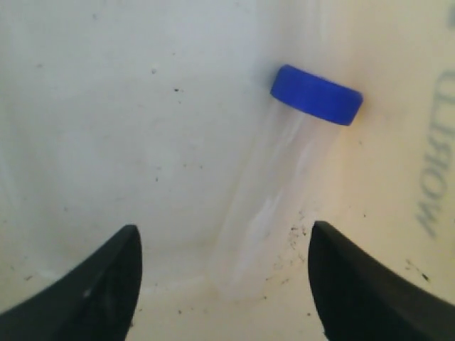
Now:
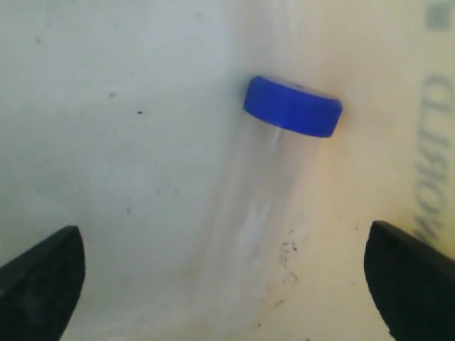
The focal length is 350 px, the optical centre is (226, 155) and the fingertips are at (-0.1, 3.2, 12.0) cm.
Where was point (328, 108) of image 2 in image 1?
[350, 97]
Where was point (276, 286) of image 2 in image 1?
[283, 267]
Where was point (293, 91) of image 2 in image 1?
[317, 80]
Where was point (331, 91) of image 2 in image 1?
[354, 84]
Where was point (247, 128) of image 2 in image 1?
[271, 112]
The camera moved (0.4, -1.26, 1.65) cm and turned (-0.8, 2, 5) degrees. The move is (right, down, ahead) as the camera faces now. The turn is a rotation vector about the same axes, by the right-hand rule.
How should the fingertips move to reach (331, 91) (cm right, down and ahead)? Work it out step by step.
In image 1: (354, 84)
Lens distortion: small
With the camera's turn undone = (354, 84) rotated by (0.8, -2, -5) degrees = (334, 69)
Disparity in y = 69 - 91 = -22 px
Pixels from centre = 69 - 155 = -86 px
Depth = (focal length × move down - pixels from centre × move ahead) / disparity = (350 × (-1.26) - (-86) × 1.65) / (-22) = (-441 - (-141.9)) / (-22) = -299.1 / (-22) = 13.6 cm
Right of the camera = (x - centre x) × depth / focal length = (331 - 226) × 13.6 / 350 = 4.1 cm
Down from the camera = (y - centre y) × depth / focal length = (91 - 155) × 13.6 / 350 = -2.5 cm
Offset = (right, down, depth) - fingertips = (4.1, -2.5, 13.6) - (-0.1, 3.2, 12.0) = (4.2, -5.7, 1.6) cm
Would closing now pinch that exact spot? no
